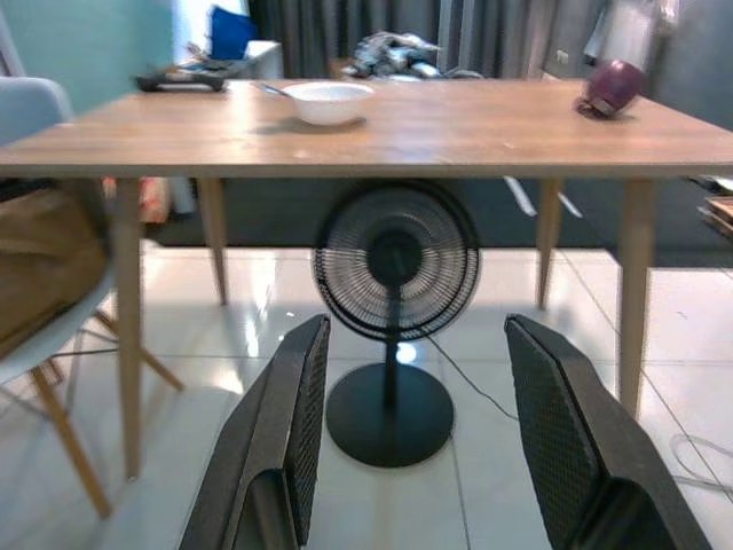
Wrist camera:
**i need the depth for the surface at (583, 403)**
7.7 cm

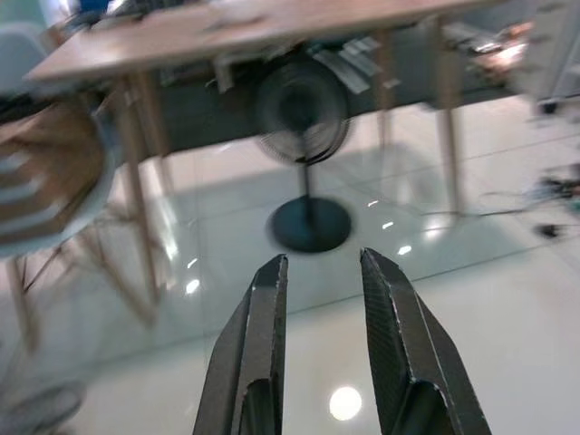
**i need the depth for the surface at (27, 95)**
91.2 cm

